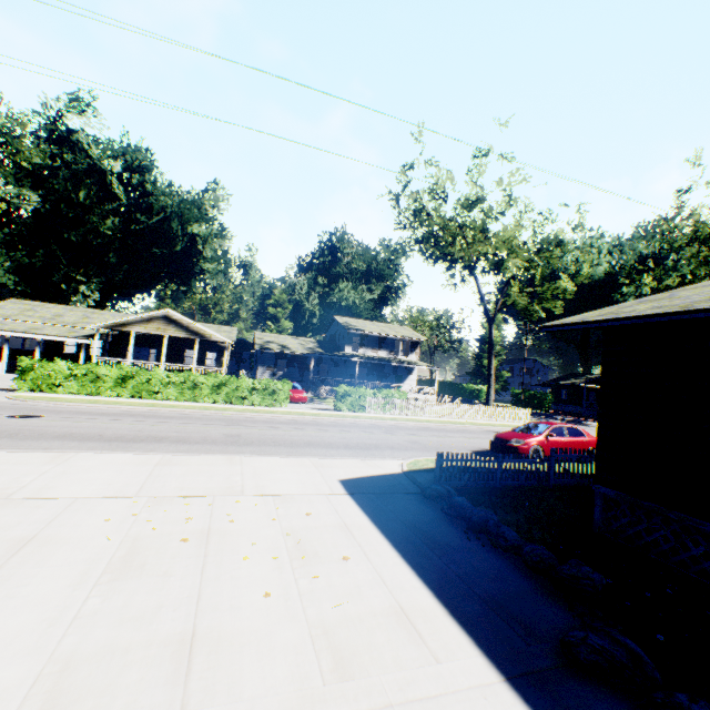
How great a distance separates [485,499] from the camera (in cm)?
937

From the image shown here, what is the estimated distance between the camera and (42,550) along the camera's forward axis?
201 inches

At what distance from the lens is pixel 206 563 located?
521cm

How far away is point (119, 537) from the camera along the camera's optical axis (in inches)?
223

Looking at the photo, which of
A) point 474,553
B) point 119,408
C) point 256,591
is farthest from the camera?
point 119,408

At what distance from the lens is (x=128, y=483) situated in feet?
26.0

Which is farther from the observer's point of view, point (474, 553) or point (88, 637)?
point (474, 553)

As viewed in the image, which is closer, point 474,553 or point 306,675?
point 306,675

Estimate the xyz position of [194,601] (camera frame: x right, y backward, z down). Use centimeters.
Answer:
(-197, -436, 303)

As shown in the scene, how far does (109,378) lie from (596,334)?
82659mm

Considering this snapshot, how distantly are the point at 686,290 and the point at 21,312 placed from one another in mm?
45178

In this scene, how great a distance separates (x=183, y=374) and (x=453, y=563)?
65.9 feet

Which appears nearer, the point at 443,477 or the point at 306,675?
the point at 306,675

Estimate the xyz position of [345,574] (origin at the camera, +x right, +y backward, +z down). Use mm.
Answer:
(-140, -5285, 3262)

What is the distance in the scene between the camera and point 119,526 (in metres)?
6.02

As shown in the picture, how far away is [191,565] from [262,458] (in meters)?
5.88

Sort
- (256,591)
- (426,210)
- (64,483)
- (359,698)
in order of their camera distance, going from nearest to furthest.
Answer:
(359,698), (256,591), (64,483), (426,210)

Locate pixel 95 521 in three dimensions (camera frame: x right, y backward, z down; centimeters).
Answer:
(-444, -609, 286)

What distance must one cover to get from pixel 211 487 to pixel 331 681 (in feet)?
18.6

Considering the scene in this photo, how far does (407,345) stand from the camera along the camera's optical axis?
4669 centimetres

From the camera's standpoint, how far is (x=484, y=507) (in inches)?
345

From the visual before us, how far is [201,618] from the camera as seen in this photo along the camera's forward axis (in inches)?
161

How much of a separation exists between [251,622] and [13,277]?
65.1m
